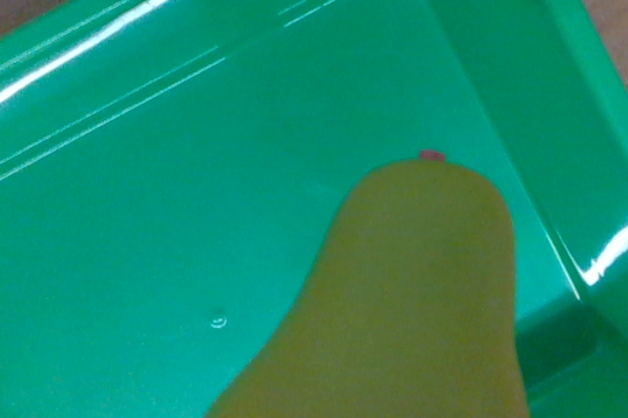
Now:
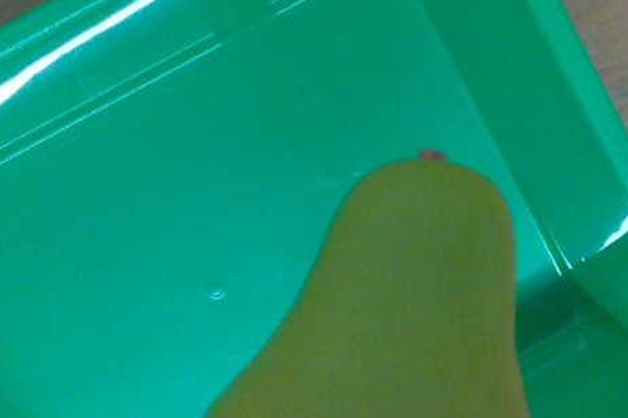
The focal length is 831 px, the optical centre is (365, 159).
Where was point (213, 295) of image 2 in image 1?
[214, 323]
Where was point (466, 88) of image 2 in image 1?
[482, 105]
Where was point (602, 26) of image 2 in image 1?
[626, 40]
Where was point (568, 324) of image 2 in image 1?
[589, 354]
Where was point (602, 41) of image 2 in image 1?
[626, 56]
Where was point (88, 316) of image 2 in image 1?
[82, 345]
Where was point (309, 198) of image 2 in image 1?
[316, 221]
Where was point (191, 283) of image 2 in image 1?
[191, 310]
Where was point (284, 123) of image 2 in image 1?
[290, 142]
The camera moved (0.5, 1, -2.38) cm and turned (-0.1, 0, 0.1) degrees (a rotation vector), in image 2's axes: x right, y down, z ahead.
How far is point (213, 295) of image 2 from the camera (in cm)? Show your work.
Match in image 1: (214, 323)
Lens distortion: small
Corrected for the turn = (214, 323) rotated by (0.1, 0, -0.1) degrees = (214, 322)
Shift in y = 322 - 295 = 27 px
Pixels from centre = 322 - 159 = 163 px
Depth = (focal length * move down - pixels from centre * move ahead) / shift = (831 * 1 - 163 * (-2.38)) / 27 = (831 - (-387.94)) / 27 = 1218.94 / 27 = 45.1 cm
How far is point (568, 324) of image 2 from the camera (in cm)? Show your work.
Match in image 1: (589, 354)
Lens distortion: small
Corrected for the turn = (589, 354) rotated by (0.1, 0, -0.1) degrees = (589, 352)
Shift in y = 352 - 324 = 28 px
Pixels from centre = 352 - 159 = 193 px
Depth = (focal length * move down - pixels from centre * move ahead) / shift = (831 * 1 - 193 * (-2.38)) / 28 = (831 - (-459.34)) / 28 = 1290.34 / 28 = 46.1 cm
